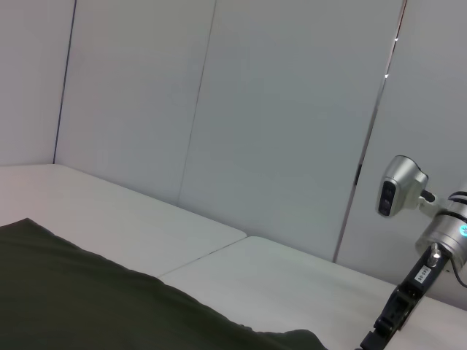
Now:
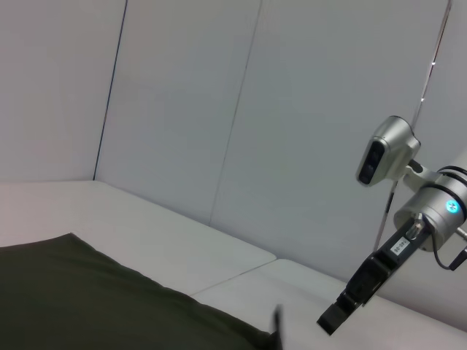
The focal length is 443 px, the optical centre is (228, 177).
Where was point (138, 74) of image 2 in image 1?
[95, 49]
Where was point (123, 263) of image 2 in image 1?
[85, 247]
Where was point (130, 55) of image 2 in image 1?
[85, 29]
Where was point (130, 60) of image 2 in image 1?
[86, 34]
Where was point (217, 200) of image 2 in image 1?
[184, 179]
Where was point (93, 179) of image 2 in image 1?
[53, 163]
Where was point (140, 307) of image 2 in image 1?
[103, 292]
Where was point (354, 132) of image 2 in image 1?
[321, 104]
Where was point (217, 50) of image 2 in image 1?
[178, 22]
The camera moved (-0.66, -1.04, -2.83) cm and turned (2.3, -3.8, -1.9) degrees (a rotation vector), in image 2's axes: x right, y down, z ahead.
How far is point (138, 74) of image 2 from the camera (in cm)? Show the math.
Match in image 1: (95, 49)
Lens distortion: small
With the camera's turn undone = (95, 49) rotated by (-2.3, 3.8, 1.9) degrees = (132, 66)
Shift in y = 66 − 74 = -8 px, too small to triangulate
Estimated depth ≈ 107.5 cm
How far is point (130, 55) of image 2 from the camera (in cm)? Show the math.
Match in image 1: (85, 29)
Lens distortion: small
With the camera's turn undone = (85, 29) rotated by (-2.3, 3.8, 1.9) degrees = (123, 47)
Shift in y = 47 − 55 = -8 px, too small to triangulate
Estimated depth ≈ 108.4 cm
